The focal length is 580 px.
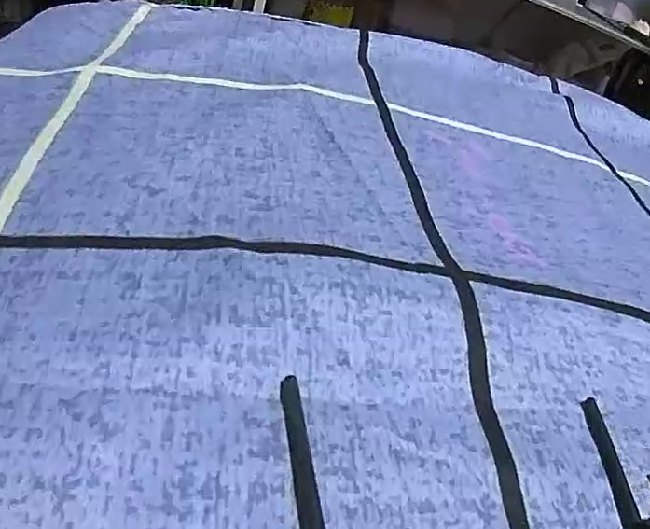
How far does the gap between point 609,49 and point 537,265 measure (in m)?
1.379

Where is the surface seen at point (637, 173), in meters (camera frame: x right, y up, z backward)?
(0.216, 0.078, -0.364)

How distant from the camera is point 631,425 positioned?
6.75 inches

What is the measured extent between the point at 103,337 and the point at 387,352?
82mm

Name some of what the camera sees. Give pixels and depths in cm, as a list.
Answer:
- blue cloth (198, 313): 16.4 cm
- black chopstick (303, 464): 13.3 cm

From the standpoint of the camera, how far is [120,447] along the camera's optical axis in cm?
12.5

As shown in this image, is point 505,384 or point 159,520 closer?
point 159,520

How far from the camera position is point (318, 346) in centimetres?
16.4

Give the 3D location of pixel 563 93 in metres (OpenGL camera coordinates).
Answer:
(0.188, 0.150, -0.429)

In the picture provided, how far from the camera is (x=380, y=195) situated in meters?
0.237

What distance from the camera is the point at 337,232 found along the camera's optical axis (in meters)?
0.209

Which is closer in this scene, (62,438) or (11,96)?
(62,438)

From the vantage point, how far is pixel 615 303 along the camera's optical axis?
223 mm

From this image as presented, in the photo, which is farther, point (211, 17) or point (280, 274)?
point (211, 17)

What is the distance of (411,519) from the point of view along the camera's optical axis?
0.128 metres

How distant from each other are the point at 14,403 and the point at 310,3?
1353 mm

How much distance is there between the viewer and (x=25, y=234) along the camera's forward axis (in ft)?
0.578

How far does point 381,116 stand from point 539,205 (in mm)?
95
